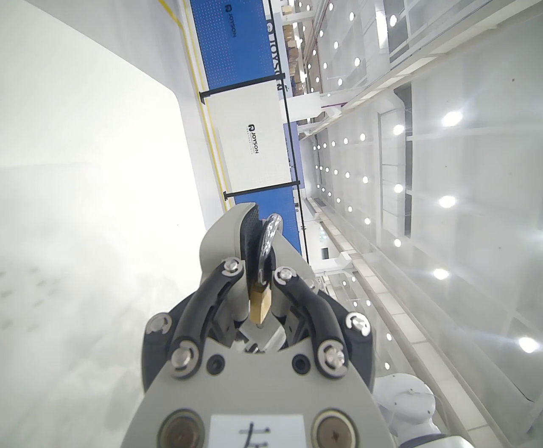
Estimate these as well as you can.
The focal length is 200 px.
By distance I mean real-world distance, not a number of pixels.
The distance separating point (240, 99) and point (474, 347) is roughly 5248 millimetres.
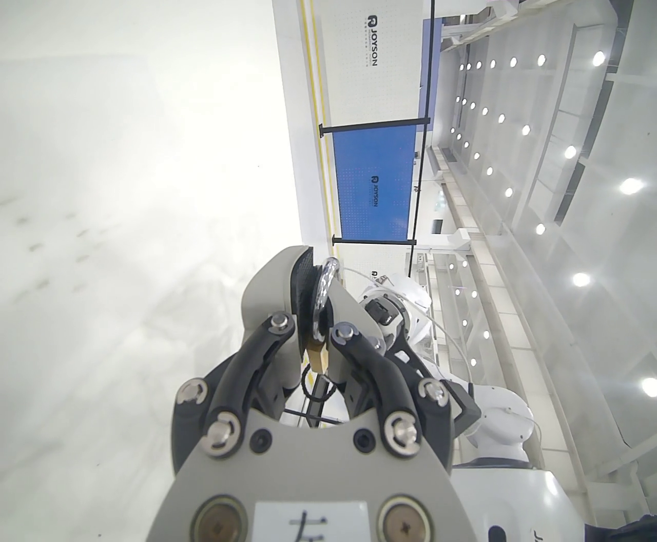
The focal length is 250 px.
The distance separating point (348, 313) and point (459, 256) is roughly 6632 millimetres.
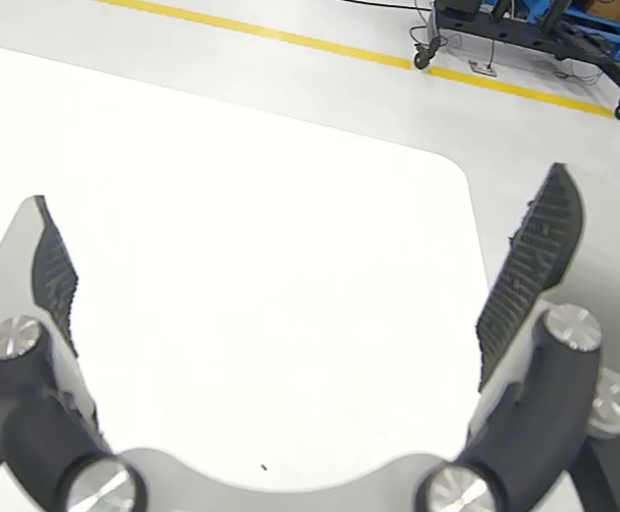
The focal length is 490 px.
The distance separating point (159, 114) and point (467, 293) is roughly 300 millimetres.
